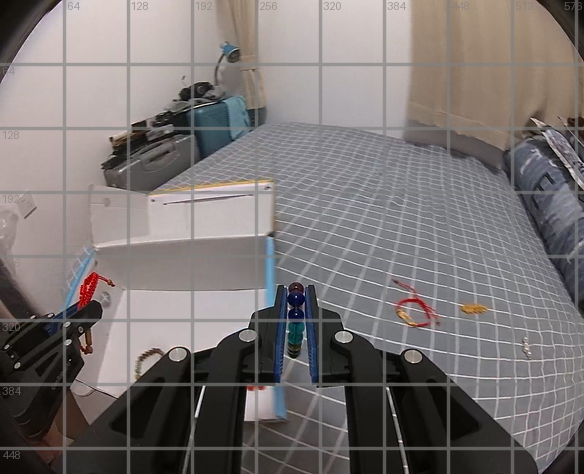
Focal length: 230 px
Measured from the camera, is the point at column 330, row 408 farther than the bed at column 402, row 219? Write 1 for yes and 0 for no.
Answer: 0
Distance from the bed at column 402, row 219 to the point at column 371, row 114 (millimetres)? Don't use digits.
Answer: Seven hundred forty-six millimetres.
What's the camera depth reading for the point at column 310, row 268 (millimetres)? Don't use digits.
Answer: Four hundred nineteen millimetres.
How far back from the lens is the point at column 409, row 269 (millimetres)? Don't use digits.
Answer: Four hundred thirteen millimetres.
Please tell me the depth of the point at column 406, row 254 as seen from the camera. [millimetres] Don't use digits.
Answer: Four hundred fifty-one millimetres.
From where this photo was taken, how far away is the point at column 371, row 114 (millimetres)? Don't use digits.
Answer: One thousand three millimetres.
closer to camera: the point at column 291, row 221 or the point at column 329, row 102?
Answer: The point at column 291, row 221.
